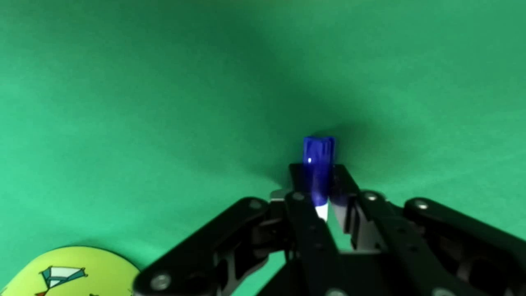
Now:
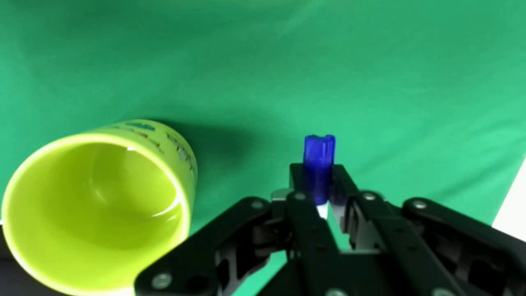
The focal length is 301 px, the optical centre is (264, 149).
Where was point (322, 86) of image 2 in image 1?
hidden
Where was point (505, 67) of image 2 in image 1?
out of view
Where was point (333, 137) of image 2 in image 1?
moved
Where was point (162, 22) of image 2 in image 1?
[167, 164]
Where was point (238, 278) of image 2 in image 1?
on the gripper
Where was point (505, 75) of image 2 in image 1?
out of view
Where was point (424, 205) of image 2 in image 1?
on the gripper
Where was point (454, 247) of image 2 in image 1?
on the gripper
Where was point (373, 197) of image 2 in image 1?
on the gripper
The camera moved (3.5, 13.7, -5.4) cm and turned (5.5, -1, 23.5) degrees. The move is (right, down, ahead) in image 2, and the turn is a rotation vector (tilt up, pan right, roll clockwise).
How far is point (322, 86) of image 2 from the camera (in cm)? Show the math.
Match in image 1: hidden, so can't triangulate
Depth ~ 25.2 cm
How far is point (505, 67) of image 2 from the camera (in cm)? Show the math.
Match in image 1: out of view, so can't triangulate
Depth ~ 27.9 cm
